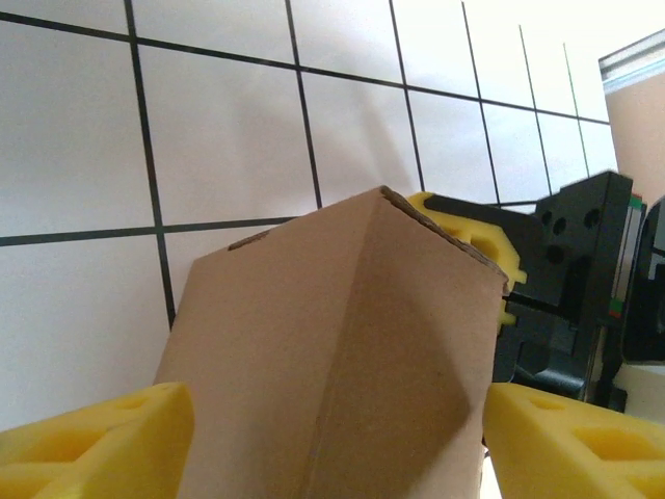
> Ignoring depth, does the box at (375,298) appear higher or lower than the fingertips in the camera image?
Higher.
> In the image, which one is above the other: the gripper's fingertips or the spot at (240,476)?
The gripper's fingertips.
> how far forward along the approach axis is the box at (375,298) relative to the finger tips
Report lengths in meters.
Approx. 0.005 meters.
